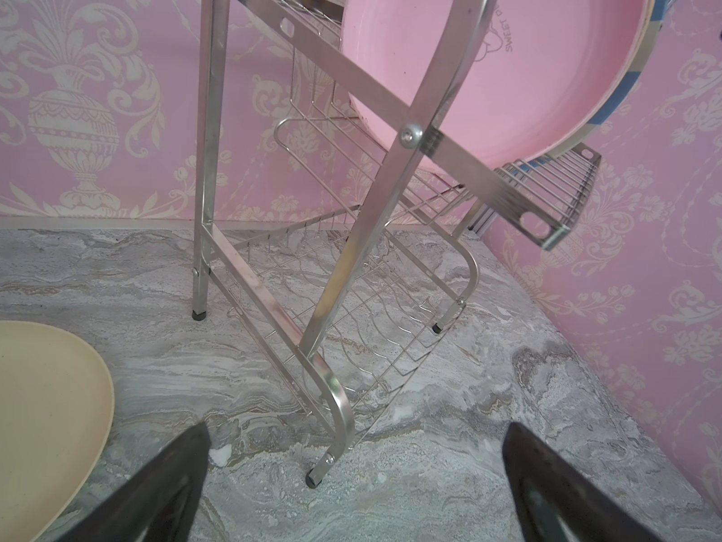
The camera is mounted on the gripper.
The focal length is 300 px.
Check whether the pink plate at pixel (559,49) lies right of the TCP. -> yes
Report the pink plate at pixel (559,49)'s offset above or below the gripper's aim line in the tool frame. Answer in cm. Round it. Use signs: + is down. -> -12
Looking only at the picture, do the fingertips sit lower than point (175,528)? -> no
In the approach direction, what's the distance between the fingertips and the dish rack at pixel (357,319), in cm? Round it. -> 34
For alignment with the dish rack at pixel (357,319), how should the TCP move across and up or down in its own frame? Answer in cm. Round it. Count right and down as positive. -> 1, 20
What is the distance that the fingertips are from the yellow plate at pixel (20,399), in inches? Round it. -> 14
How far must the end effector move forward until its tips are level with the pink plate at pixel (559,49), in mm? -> 193
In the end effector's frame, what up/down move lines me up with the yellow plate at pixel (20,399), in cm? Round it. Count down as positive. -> 13
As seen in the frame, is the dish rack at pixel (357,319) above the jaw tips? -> yes
